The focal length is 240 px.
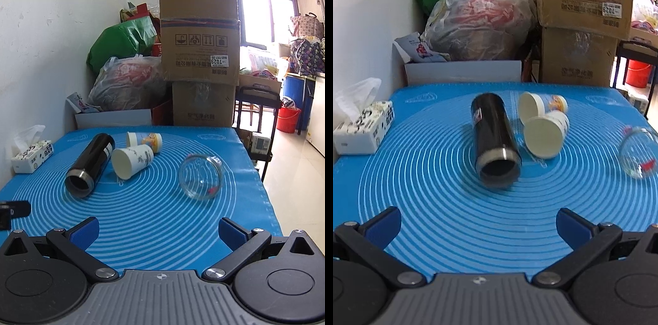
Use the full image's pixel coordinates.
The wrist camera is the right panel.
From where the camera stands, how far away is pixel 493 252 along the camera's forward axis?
25.9 centimetres

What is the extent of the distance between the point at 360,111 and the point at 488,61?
38.9 centimetres

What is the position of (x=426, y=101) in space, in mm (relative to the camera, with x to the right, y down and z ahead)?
(-179, -160, 583)

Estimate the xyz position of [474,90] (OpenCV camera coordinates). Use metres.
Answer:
(-0.057, -0.195, 0.623)

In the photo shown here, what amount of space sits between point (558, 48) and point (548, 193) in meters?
0.53

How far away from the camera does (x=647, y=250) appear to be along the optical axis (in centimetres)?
7.3

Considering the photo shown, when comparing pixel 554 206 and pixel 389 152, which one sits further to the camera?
pixel 389 152

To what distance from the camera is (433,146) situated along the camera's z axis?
16.63 inches

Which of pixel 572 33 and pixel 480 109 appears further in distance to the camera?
pixel 572 33

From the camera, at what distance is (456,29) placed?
64.5 centimetres

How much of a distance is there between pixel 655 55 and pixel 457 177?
31.71 inches

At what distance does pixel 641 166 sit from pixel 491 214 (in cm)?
26.4

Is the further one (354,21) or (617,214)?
(354,21)

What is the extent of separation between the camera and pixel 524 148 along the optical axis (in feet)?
1.36

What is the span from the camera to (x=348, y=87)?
38.3 centimetres

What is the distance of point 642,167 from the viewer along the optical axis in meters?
0.35

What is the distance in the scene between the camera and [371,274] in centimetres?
5.7
